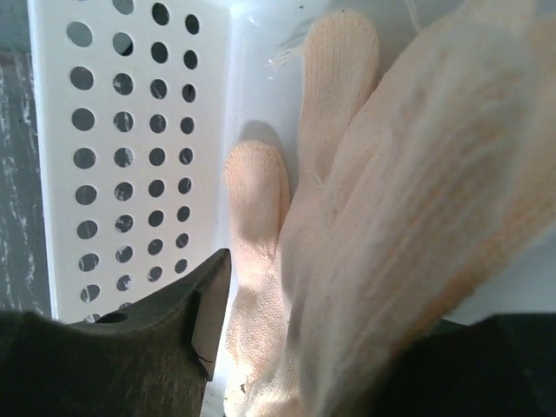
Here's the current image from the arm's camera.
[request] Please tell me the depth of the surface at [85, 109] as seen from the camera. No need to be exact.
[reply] 13 cm.
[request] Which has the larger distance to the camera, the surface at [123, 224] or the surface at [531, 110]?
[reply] The surface at [123, 224].
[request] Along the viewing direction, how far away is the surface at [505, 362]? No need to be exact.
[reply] 3 cm.
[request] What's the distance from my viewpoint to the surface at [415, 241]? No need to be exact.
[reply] 8 cm.
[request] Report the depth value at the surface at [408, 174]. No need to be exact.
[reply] 8 cm.
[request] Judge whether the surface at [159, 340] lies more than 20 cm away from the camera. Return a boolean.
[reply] False
